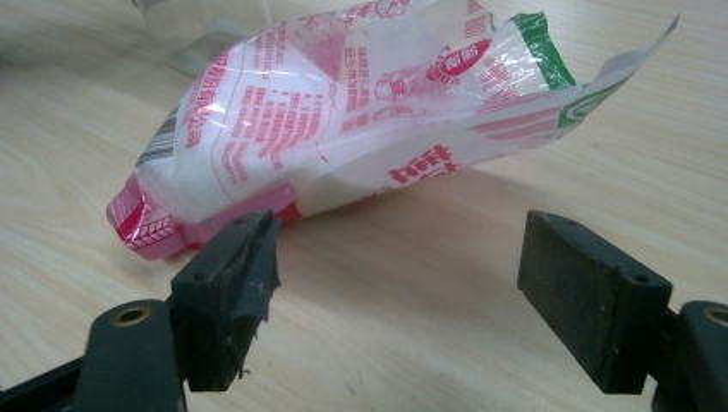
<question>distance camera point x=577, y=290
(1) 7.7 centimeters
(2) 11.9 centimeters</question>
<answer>(1)</answer>
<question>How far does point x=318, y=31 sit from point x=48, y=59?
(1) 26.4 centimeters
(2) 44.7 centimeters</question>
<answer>(1)</answer>
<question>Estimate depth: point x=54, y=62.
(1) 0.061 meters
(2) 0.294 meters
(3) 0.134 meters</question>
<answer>(2)</answer>
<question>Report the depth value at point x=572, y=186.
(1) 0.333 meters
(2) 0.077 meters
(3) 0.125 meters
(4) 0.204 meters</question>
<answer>(4)</answer>
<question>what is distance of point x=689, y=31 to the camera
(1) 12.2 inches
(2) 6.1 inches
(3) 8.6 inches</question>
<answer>(1)</answer>
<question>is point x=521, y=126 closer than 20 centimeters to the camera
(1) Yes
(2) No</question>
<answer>(1)</answer>
